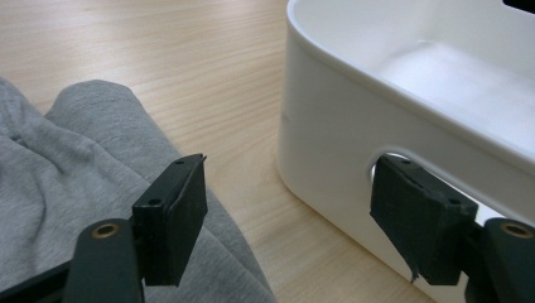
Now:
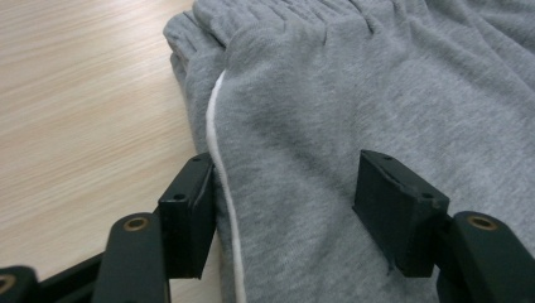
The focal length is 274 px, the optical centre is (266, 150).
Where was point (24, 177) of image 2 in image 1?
out of view
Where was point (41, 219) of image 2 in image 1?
out of view
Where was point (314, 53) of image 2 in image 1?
out of view
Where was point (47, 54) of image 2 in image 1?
out of view
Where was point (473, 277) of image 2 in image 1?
on the gripper
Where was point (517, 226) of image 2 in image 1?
out of view
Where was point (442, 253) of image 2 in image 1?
on the gripper
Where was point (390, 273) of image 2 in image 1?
moved
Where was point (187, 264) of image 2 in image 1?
on the gripper
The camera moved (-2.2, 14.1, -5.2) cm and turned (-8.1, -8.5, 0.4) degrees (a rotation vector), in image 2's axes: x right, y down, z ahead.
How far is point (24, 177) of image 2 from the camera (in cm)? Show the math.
In image 1: out of view, so can't triangulate
Depth by eye ~ 12.6 cm
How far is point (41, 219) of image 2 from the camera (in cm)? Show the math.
In image 1: out of view, so can't triangulate
Depth by eye ~ 11.5 cm
